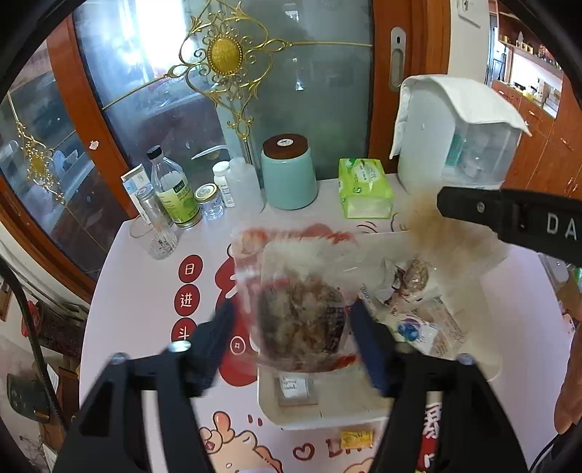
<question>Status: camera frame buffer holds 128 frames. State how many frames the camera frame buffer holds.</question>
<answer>The camera frame buffer holds 128 frames.</answer>
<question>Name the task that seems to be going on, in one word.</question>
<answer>Sorting</answer>
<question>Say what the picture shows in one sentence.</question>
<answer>The picture shows a gripper holding a clear package over a container of packets on a table with cartoon prints.</answer>
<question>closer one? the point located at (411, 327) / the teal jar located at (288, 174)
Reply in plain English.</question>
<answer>Out of the point located at (411, 327) and the teal jar located at (288, 174), closest to the camera is the point located at (411, 327).</answer>
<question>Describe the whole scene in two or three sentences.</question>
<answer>A blurry dark gripper holds a see-through package with dark contents above a pale tabletop with cartoon prints. Below it is a whitish container with several small packets inside, and bottles, a teal jar and a green pack stand along the back. Behind the table are dark glossy panels with gold floral decoration, and part of another dark gripper and a hand show on the right.</answer>
